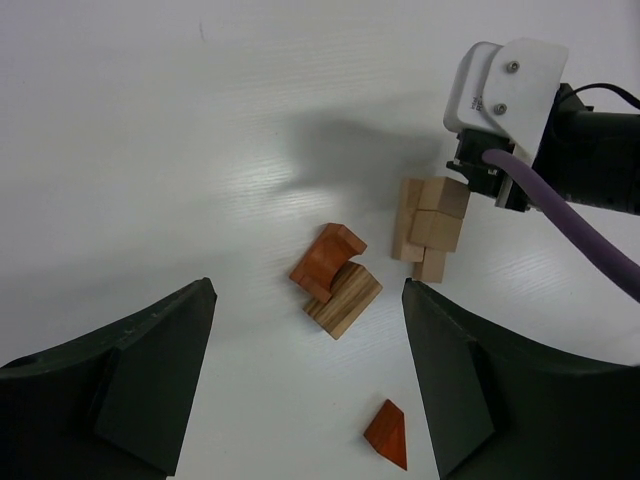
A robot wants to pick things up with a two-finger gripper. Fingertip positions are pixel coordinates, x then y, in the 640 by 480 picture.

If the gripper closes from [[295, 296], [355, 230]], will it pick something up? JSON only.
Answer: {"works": true}

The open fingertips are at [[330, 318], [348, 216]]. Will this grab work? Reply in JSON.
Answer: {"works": false, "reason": "finger_hits_object"}

